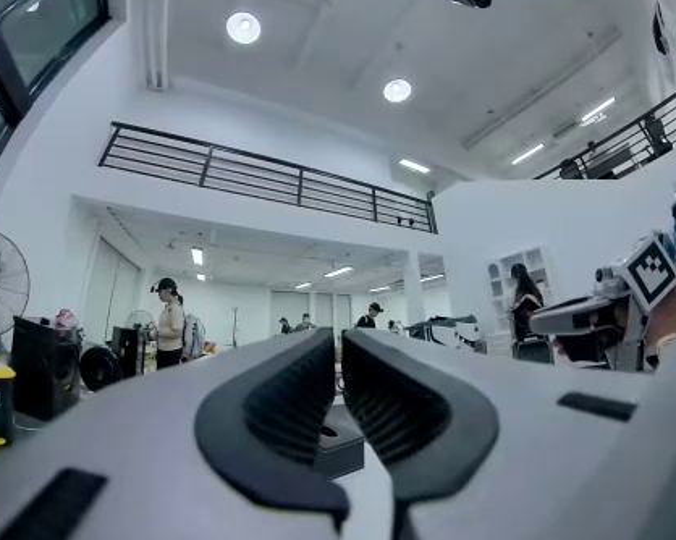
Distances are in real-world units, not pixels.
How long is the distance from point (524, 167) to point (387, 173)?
5704 millimetres

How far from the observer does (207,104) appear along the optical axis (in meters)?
3.15

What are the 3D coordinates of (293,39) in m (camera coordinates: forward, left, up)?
(3.172, 0.847, 4.172)

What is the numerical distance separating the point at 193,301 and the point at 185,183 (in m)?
4.26

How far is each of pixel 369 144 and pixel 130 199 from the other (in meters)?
4.54

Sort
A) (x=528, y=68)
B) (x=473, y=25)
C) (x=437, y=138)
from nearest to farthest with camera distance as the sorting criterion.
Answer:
(x=473, y=25)
(x=528, y=68)
(x=437, y=138)

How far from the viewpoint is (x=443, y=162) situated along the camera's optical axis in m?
5.63

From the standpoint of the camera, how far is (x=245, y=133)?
340.7cm

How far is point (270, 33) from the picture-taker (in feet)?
9.79

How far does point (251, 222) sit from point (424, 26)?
4706 mm

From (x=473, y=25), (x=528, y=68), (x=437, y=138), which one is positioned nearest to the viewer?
(x=473, y=25)

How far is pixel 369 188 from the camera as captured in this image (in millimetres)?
4364

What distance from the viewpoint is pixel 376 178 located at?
15.522 ft

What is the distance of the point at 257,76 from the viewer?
3.49 m

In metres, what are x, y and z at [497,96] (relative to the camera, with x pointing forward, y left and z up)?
(4.324, -3.998, 4.040)

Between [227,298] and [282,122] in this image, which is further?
[227,298]

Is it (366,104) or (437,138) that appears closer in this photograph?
(366,104)

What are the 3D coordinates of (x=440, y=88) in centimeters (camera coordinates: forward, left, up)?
(427.9, -240.3, 402.1)

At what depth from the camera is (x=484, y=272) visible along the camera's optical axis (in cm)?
384.4

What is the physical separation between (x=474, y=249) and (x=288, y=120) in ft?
13.75

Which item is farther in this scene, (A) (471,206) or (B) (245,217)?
(A) (471,206)

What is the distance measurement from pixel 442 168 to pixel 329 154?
11.336 ft

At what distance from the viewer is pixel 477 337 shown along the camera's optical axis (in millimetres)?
3716
